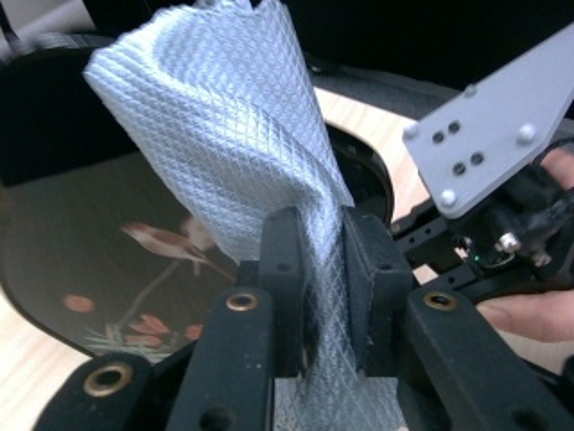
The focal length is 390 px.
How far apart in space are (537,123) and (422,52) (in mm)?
1371

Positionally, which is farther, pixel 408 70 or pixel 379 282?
pixel 408 70

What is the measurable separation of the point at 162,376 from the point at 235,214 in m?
0.05

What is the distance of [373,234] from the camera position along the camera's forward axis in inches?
3.41

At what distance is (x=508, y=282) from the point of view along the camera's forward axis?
0.553 feet

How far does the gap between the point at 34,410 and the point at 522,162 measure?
35.0cm

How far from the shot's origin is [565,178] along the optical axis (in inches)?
6.85

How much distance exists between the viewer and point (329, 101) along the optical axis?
479 mm

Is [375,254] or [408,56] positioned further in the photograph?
[408,56]

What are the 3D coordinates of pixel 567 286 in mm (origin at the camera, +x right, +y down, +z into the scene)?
(118, 30, 165)

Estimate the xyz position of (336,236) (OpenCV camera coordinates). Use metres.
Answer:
(0.012, 0.005, 0.096)

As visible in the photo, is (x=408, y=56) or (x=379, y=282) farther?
(x=408, y=56)

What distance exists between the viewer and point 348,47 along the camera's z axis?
4.775 ft

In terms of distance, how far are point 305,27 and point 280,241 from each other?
1.57 m

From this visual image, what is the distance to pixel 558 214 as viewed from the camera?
137mm

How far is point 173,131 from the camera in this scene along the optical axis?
0.301ft

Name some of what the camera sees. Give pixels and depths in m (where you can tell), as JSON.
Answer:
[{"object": "white quilted cloth", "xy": [232, 117], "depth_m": 0.092}, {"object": "black lacquered board", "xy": [70, 225]}]

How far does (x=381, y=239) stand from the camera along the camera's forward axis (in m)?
0.08
